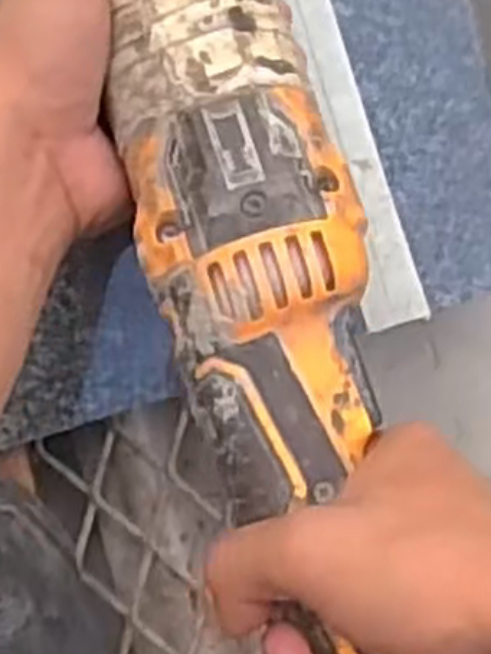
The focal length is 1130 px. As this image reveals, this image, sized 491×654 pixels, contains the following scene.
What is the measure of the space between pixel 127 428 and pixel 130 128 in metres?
0.153

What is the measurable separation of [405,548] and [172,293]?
3.97 inches

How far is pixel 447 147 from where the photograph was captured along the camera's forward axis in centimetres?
42.3

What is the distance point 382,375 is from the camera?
1.614ft

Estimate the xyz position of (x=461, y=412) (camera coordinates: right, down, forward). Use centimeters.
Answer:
(9.6, 3.8, 49.5)

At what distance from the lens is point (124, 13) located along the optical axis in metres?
0.332

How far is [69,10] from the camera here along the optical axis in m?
0.323

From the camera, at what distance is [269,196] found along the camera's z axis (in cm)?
31.5

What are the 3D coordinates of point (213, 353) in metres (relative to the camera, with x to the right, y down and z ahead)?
(-0.008, 0.007, 0.322)

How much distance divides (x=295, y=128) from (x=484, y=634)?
0.151 metres

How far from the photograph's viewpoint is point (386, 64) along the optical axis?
42.1 centimetres

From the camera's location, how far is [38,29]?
318 millimetres

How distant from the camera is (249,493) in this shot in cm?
31.6

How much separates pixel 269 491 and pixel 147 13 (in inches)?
5.59

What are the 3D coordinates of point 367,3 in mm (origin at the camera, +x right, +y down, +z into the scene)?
(46, -123, 421)

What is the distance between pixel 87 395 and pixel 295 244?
13.9 centimetres

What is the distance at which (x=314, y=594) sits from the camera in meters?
0.286
